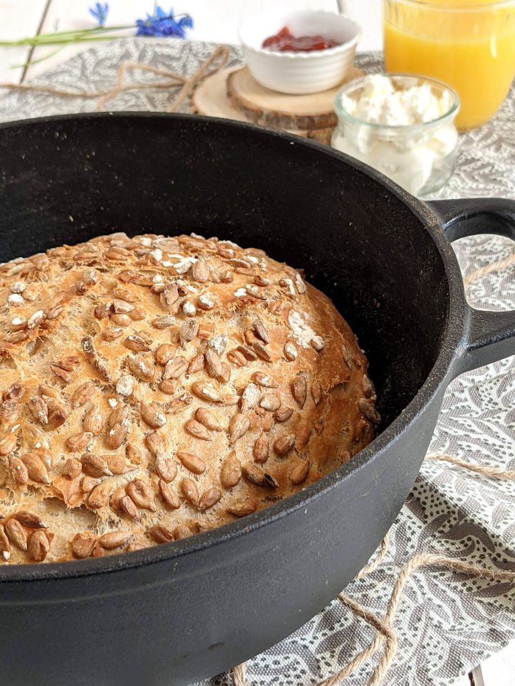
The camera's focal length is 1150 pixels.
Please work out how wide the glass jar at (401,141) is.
3.2 inches
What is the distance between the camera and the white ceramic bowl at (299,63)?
29.9 inches
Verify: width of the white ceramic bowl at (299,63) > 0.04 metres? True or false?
true
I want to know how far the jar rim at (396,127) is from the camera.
27.3 inches
